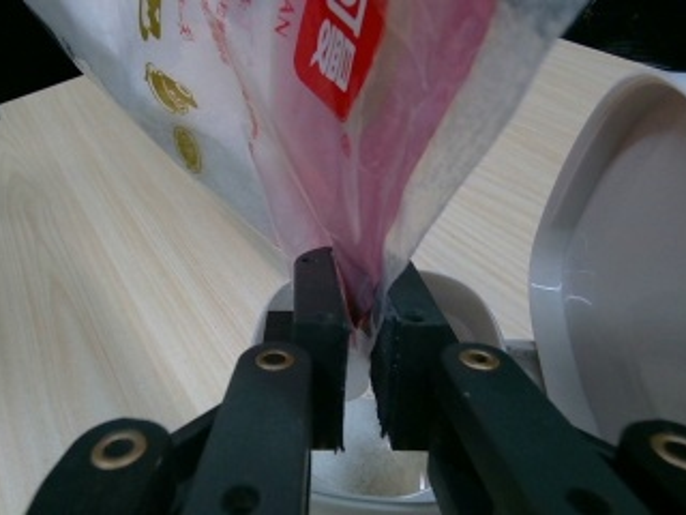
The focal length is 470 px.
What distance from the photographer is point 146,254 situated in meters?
0.313

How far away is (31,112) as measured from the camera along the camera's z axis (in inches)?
18.19

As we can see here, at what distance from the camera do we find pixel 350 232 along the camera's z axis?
10.0cm

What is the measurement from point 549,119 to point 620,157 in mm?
319

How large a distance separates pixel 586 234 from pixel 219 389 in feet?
0.624

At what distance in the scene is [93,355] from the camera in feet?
0.852

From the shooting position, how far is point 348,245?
10.2 cm

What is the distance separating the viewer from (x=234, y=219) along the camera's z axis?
1.092ft

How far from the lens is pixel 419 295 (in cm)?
8.8

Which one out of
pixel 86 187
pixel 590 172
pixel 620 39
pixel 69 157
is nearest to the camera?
pixel 590 172

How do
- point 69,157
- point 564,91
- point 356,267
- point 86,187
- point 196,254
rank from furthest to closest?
1. point 564,91
2. point 69,157
3. point 86,187
4. point 196,254
5. point 356,267

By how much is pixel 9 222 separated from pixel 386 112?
0.375m

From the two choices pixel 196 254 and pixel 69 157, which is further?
pixel 69 157

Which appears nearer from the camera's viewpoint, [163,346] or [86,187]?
[163,346]

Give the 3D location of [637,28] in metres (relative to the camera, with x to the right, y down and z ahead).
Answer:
(1.022, -0.796, 1.691)

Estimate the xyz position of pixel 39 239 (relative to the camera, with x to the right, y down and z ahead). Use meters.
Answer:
(-0.225, -0.014, 0.328)

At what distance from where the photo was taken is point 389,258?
9.1 centimetres

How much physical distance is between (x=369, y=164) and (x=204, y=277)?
232mm

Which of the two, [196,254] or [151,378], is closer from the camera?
[151,378]

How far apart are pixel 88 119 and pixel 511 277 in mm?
413

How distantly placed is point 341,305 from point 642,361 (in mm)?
70

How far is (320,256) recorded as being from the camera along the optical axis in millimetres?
108

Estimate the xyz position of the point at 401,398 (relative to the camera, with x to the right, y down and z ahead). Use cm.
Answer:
(1.0, 2.4, 8.0)
